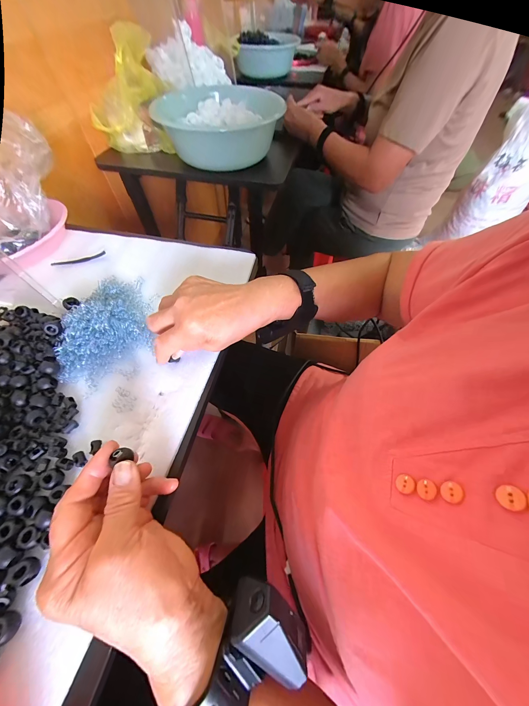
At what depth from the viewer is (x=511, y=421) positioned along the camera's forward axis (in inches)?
5.69

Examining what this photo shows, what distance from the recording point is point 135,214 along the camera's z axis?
728 millimetres

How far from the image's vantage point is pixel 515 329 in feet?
0.53

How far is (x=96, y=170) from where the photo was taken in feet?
2.05

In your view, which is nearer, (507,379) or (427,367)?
(507,379)

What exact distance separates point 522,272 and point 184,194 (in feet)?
2.64

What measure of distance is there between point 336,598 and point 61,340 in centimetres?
37.2

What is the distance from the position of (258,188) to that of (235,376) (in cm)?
44.2

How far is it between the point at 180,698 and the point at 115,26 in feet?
3.03

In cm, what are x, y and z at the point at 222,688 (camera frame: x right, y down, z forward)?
(-2.6, 20.7, 14.9)

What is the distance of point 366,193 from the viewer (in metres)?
0.66

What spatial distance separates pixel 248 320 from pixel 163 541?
0.20m

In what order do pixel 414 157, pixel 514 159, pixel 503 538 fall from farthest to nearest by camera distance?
pixel 514 159, pixel 414 157, pixel 503 538

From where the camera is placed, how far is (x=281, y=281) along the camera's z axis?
280mm

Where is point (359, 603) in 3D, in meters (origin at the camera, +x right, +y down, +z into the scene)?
(0.062, 0.165, 0.160)

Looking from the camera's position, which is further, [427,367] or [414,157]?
[414,157]

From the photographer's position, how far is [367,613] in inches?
6.12

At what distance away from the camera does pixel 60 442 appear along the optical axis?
0.24 m

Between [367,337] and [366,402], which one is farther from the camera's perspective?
[367,337]

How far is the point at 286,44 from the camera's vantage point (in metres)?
0.89

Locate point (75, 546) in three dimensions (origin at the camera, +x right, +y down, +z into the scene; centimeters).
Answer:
(-12.4, 12.6, 15.9)

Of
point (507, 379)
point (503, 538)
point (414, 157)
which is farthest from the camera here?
point (414, 157)

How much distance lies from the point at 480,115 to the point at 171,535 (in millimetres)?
960
